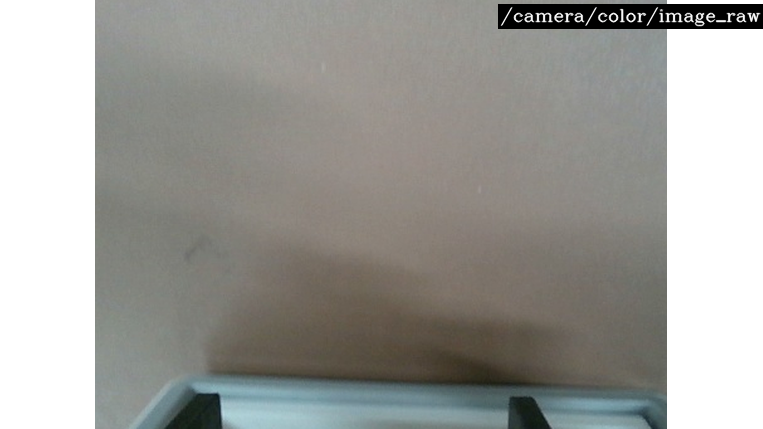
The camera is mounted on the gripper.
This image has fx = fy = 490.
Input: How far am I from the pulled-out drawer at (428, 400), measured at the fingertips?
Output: 11.3 cm
